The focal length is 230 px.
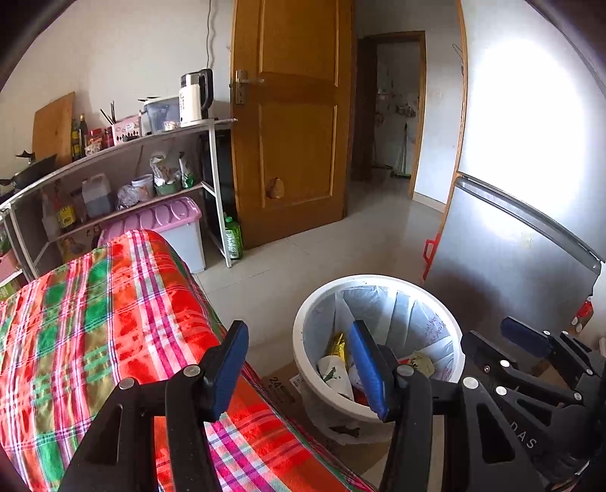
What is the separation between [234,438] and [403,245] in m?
1.517

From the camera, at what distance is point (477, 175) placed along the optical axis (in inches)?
16.09

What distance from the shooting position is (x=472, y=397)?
0.052 m

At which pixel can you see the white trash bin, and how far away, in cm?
(303,322), 29.6 cm

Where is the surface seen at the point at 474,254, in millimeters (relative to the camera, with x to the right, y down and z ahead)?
(448, -25, 479)

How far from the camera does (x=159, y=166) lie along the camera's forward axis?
898mm

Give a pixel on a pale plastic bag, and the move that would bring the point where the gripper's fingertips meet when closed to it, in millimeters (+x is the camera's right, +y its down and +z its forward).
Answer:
(398, 310), offset (172, 47, 249)

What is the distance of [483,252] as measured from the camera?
1.490 feet

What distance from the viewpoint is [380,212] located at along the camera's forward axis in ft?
6.137

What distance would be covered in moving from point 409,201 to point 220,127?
1973mm

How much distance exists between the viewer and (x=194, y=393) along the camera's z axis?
6.2 cm

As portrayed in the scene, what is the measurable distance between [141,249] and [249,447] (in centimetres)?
36.8

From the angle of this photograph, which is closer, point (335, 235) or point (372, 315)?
point (372, 315)

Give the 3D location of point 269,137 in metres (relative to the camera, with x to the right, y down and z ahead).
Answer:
(-0.157, -0.648, 1.049)

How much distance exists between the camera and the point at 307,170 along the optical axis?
4.240 feet

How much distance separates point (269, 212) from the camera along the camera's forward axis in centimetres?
127.8

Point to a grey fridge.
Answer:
[511,246]

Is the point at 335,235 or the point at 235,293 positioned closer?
the point at 235,293

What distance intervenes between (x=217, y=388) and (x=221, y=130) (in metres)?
1.383

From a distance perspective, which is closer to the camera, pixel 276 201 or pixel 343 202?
pixel 276 201

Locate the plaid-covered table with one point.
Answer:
(95, 322)
